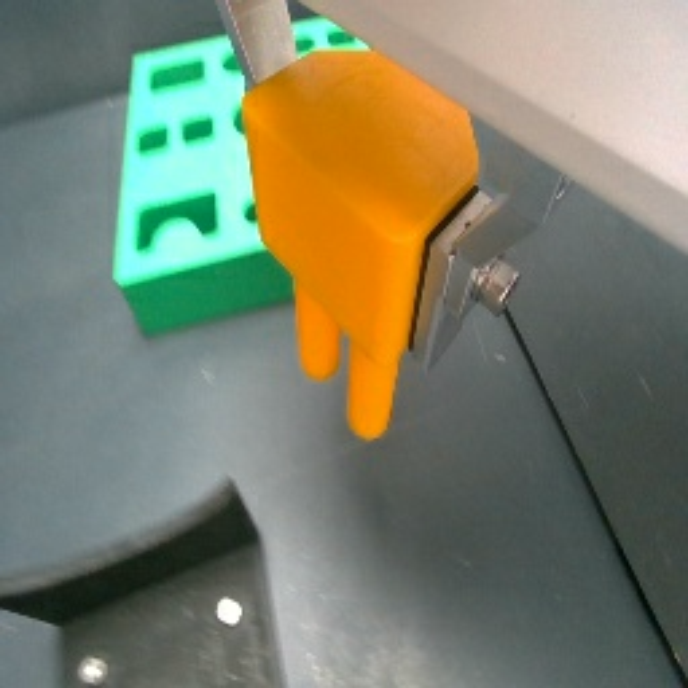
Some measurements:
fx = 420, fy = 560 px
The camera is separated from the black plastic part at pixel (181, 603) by 24.2 centimetres.
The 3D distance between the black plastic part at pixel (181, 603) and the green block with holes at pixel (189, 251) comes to 17.5 centimetres.
